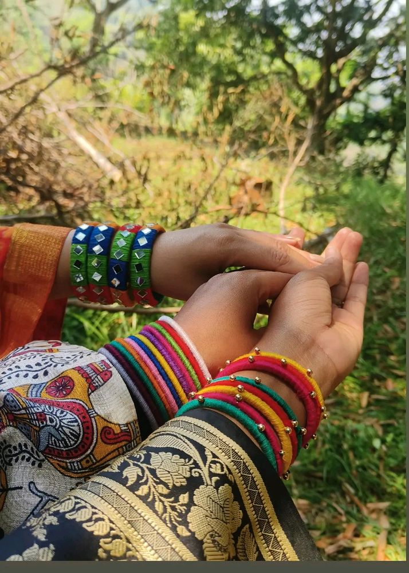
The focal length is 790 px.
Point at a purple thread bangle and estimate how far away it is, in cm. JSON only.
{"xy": [129, 383], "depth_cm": 50.0}
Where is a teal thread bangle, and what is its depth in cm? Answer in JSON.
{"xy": [239, 418], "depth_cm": 43.7}
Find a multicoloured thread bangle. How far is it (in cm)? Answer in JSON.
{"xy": [155, 372], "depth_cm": 50.6}
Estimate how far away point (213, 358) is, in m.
0.531
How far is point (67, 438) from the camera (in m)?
0.459
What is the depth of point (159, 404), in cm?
50.2
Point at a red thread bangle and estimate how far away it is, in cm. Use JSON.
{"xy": [270, 404], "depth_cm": 45.4}
